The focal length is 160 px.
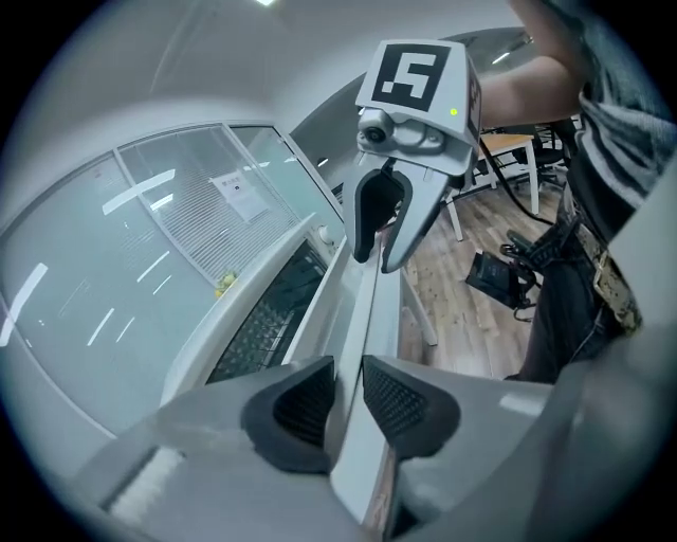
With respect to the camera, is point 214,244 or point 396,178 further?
point 214,244

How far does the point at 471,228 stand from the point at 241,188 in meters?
2.271

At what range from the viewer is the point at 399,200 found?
166mm

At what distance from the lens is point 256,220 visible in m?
1.230

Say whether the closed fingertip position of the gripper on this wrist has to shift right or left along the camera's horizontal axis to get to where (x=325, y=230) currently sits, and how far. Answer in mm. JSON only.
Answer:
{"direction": "left", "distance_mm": 45}

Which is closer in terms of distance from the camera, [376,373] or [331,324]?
[376,373]

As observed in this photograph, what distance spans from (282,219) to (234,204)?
0.493 m

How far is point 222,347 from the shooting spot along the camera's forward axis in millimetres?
141

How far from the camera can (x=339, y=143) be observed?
3.263 m

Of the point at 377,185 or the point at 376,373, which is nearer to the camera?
the point at 376,373

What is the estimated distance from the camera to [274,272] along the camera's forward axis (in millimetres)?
229

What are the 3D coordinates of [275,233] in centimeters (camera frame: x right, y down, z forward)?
(-61.1, -36.7, 137.2)

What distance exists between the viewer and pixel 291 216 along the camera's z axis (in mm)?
1600

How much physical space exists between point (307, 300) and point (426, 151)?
0.434m

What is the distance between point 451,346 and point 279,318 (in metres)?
0.984

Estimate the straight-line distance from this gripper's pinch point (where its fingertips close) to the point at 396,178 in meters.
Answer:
0.139

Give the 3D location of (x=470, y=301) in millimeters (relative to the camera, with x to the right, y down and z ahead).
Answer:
(898, 195, 936)

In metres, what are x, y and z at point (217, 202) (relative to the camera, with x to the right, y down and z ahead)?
(-0.945, -0.536, 0.966)

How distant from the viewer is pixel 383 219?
18.0 centimetres

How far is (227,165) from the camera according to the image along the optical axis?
107.9 cm

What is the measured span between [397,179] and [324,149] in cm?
444.7

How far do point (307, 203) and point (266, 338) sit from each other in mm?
1908

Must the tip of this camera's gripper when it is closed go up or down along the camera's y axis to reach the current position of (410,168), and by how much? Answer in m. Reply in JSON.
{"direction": "up", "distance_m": 0.138}

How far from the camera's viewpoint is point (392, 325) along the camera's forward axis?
1.102 ft

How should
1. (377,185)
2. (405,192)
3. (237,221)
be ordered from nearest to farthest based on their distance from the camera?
(405,192) → (377,185) → (237,221)

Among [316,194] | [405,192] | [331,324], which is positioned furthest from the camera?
[316,194]

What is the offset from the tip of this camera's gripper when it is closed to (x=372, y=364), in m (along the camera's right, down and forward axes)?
(0.012, 0.006, -0.015)
